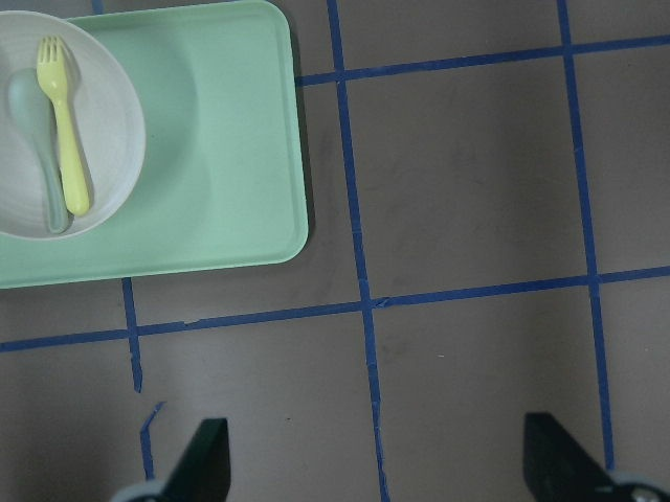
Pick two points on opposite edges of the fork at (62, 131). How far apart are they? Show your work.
Actual span ≈ 16.8 cm
Edges: (46, 36), (76, 215)
Apparent span = √((76 - 46)² + (215 - 36)²) = 181 px
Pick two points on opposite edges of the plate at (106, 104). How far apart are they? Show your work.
Actual span ≈ 19.3 cm
Edges: (72, 25), (72, 235)
Apparent span = 235 - 25 = 210 px
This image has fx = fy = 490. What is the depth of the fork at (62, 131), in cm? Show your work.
Distance from the camera = focal length × actual span / apparent span = 490 × 16.8 / 181 = 45.5 cm
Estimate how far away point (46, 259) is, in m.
0.506
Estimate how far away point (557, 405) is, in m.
0.510
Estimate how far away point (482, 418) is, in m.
0.511
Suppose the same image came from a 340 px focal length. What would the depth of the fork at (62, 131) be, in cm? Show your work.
Distance from the camera = focal length × actual span / apparent span = 340 × 16.8 / 181 = 31.6 cm
